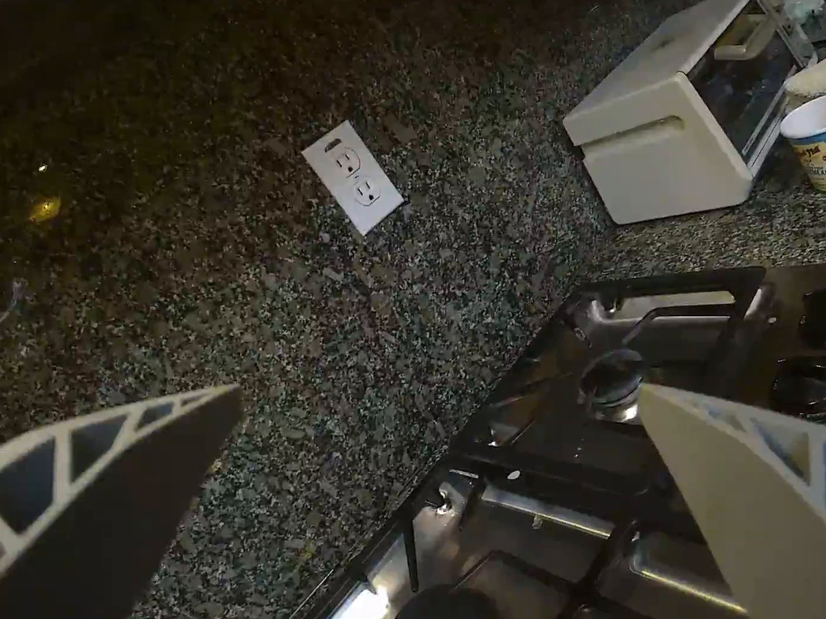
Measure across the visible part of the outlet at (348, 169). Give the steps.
Actual size ≈ 11.1 cm
Endpoints: (324, 135), (382, 218)
Size in pixels = √((382 − 324)² + (218 − 135)²) = 101 px
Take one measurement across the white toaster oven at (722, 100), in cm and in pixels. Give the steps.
Actual size ≈ 34.0 cm
Endpoints: (585, 165), (799, 64)
Size in pixels = √((799 − 585)² + (165 − 64)²) = 237 px
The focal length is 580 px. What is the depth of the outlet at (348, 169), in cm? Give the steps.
Depth = focal length × actual size ÷ size in pixels = 580 × 11.1 ÷ 101 = 63.7 cm
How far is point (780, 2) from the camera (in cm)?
79.0
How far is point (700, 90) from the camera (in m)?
0.67
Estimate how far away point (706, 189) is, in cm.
71.9
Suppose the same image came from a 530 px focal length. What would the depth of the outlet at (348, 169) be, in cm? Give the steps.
Depth = focal length × actual size ÷ size in pixels = 530 × 11.1 ÷ 101 = 58.2 cm
